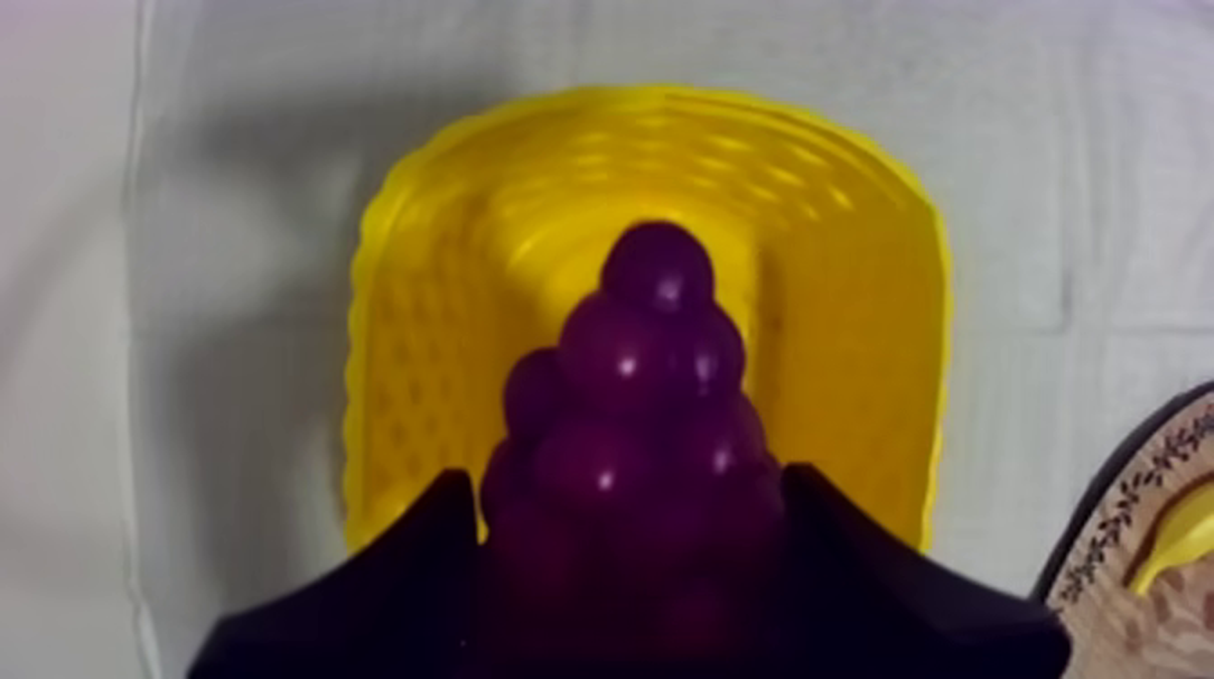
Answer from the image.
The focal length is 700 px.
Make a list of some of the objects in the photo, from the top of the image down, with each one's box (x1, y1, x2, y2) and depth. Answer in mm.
1. white tablecloth: [0, 0, 1214, 677]; 334 mm
2. yellow plastic basket: [345, 87, 950, 549]; 267 mm
3. brown patterned plate: [1037, 383, 1214, 679]; 307 mm

